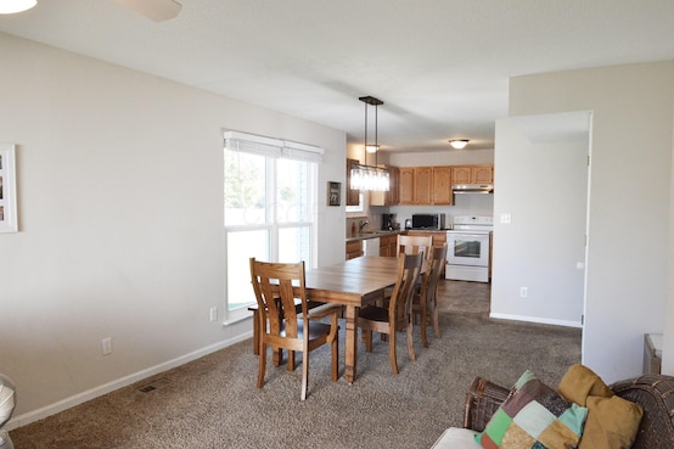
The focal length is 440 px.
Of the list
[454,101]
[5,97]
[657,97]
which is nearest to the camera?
[5,97]

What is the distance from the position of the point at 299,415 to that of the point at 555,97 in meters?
2.88

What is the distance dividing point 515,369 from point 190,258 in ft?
9.31

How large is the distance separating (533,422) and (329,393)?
1759 mm

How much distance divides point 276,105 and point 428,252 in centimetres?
214

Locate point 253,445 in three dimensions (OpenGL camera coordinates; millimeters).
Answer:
(-466, -1230, -2474)

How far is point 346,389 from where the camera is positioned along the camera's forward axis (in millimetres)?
3202

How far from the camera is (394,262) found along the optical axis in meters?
4.78

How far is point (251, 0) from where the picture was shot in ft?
6.83

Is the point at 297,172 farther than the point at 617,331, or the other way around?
the point at 297,172

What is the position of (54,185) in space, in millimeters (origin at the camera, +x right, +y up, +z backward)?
(-1811, 249, -2751)

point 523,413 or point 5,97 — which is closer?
point 523,413

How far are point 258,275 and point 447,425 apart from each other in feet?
5.07

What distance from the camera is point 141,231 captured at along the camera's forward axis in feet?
10.9

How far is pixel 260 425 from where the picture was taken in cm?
270

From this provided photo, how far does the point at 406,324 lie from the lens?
12.5ft

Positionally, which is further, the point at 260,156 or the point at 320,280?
the point at 260,156

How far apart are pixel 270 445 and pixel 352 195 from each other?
4784 millimetres

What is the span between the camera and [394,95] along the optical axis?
13.1ft

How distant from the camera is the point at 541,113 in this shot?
3.39 metres

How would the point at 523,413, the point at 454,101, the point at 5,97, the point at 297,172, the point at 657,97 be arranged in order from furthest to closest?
the point at 297,172 > the point at 454,101 > the point at 657,97 > the point at 5,97 > the point at 523,413

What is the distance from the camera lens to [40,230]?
2692 millimetres

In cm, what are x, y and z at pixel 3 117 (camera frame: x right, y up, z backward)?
(-195, 63, -249)
